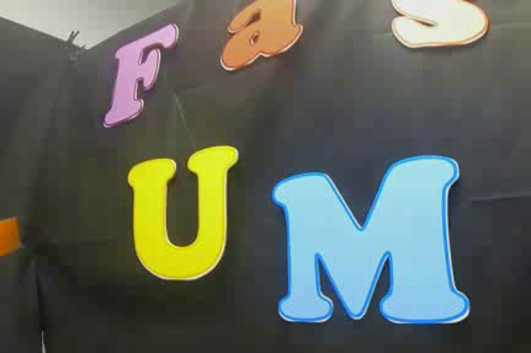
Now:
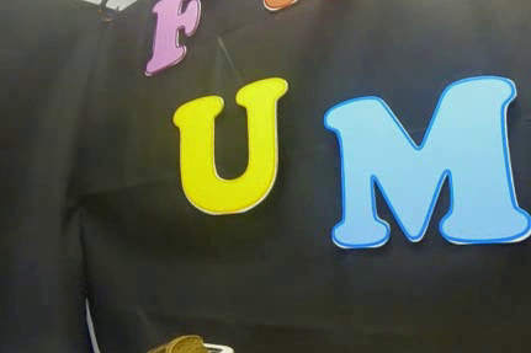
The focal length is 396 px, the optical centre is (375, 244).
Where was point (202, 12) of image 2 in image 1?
[161, 64]
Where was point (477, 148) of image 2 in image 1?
[418, 230]
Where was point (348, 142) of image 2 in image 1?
[294, 218]
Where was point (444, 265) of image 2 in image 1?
[385, 339]
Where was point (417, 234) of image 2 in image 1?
[358, 312]
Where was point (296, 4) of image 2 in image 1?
[251, 65]
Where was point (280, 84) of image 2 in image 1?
[231, 152]
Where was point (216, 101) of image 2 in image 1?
[169, 164]
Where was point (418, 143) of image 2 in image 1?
[361, 223]
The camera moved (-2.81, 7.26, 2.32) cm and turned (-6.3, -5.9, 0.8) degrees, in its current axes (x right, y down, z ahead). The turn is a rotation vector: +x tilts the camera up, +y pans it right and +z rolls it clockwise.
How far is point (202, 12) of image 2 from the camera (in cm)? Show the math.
Same point in image 1: (161, 64)
Lens distortion: too large to triangulate
Depth: about 78.7 cm
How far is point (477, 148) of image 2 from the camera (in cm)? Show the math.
Same point in image 1: (418, 230)
Lens distortion: too large to triangulate
Depth: about 60.1 cm
